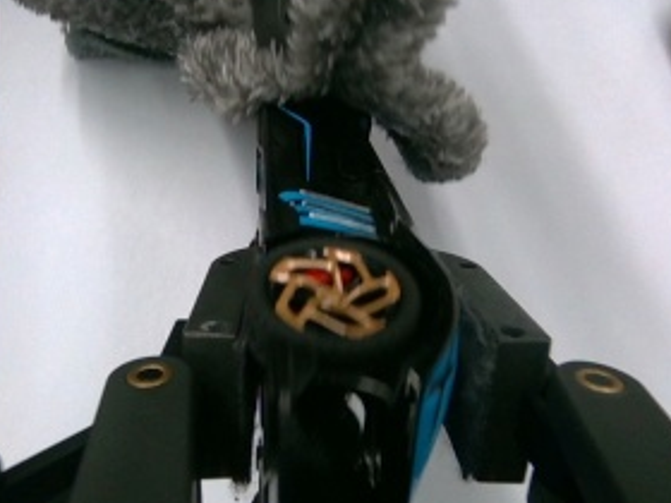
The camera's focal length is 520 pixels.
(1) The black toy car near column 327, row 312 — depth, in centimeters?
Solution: 7.3
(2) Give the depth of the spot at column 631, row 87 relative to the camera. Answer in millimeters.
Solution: 238
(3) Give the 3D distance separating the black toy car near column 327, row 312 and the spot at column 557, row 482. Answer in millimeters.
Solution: 36
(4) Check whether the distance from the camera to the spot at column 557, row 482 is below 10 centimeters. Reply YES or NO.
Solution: YES.
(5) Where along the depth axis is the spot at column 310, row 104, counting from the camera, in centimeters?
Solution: 9.9
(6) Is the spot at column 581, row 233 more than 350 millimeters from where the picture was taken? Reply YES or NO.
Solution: NO.
